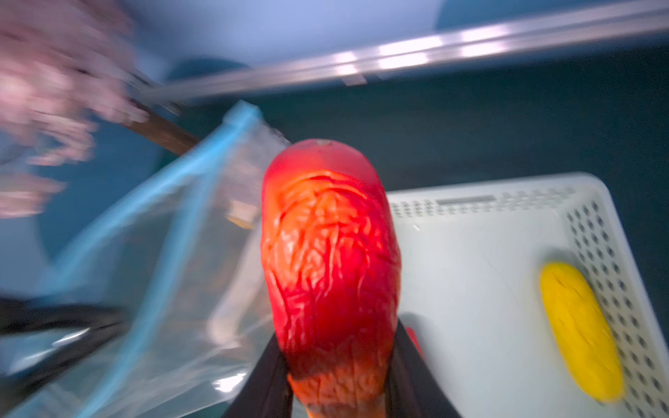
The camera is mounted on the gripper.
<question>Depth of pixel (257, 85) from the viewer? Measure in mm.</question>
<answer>516 millimetres</answer>
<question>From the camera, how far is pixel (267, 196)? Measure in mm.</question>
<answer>70 millimetres</answer>
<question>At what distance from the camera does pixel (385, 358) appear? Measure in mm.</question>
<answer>69 millimetres</answer>
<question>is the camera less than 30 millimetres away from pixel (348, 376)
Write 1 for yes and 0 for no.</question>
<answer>0</answer>
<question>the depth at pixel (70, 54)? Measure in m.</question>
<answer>0.321 metres</answer>
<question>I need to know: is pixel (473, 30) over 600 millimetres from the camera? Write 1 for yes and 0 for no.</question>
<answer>0</answer>
